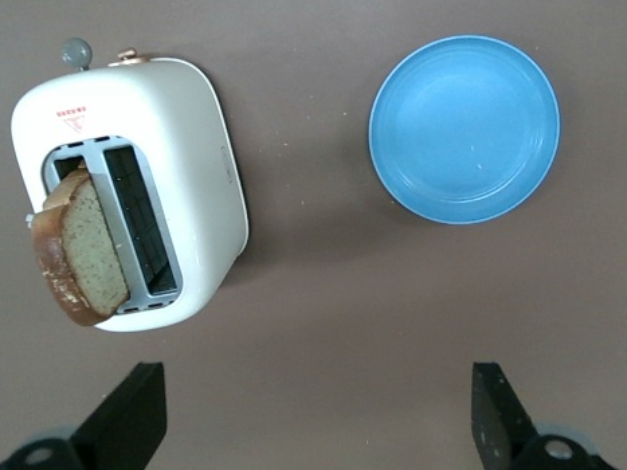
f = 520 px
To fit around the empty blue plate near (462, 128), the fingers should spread 19.9 cm.
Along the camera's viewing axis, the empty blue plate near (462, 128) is 55.3 cm out.
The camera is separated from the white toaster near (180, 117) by 43.4 cm.
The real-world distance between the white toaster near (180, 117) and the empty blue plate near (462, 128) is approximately 28.6 cm.
